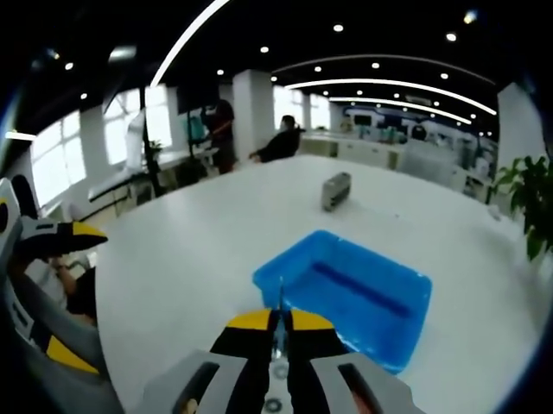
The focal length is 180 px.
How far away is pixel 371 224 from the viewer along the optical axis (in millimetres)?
358

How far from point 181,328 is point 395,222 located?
442 mm

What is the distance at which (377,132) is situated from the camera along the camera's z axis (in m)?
3.682

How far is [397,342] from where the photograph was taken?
133 millimetres

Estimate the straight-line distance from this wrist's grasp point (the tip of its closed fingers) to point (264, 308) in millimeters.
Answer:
94

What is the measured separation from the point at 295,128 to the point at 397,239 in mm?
1854

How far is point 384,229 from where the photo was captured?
0.337 metres

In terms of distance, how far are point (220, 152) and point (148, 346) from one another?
93.06 inches

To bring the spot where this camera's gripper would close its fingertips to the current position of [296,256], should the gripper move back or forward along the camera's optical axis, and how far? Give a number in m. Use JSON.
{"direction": "forward", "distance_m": 0.098}

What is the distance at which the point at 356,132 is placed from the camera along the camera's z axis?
403.1 centimetres

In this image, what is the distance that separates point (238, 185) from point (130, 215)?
1.314ft

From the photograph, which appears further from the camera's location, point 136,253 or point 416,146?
point 416,146

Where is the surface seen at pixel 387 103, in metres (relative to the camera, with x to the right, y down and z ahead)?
(2.881, -3.081, 3.531)

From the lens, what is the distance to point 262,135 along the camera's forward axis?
3.510 metres

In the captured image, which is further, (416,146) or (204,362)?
(416,146)

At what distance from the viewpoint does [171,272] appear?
25.5 centimetres

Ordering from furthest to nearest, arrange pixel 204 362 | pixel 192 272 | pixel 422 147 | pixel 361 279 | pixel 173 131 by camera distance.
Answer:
1. pixel 173 131
2. pixel 422 147
3. pixel 192 272
4. pixel 361 279
5. pixel 204 362

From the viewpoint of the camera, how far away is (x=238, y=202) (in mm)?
489

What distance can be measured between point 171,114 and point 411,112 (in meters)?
5.758

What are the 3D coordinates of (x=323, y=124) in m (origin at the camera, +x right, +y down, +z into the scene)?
(1.368, -2.905, 5.024)

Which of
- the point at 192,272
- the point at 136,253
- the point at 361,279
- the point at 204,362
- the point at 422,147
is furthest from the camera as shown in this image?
the point at 422,147

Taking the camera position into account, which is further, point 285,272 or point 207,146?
point 207,146

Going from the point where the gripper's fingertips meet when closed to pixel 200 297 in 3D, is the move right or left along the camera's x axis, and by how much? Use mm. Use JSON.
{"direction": "left", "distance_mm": 110}

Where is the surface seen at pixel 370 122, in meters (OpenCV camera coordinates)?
(2.298, -2.444, 3.760)

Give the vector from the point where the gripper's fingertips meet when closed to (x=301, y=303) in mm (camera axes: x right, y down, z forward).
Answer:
(22, 40, 78)

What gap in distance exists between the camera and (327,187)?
394mm

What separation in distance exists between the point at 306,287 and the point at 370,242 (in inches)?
6.29
